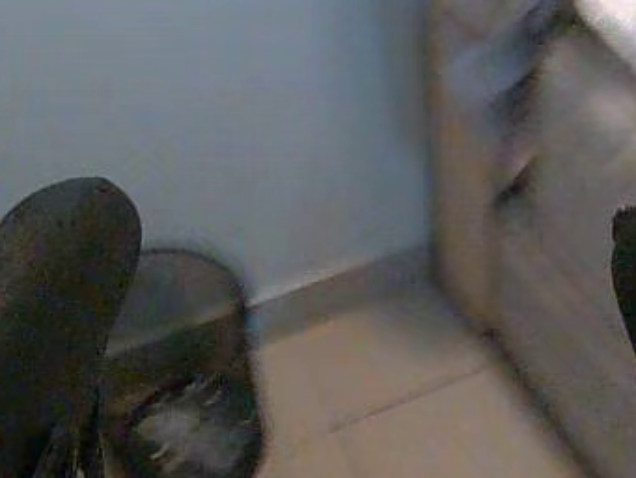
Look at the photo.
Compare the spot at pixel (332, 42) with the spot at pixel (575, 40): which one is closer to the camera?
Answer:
the spot at pixel (575, 40)
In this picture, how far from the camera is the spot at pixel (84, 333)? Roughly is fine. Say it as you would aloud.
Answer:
eight centimetres
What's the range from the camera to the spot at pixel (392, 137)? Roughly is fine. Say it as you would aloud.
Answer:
ninety-nine centimetres
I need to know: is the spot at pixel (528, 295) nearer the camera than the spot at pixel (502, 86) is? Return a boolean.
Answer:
false
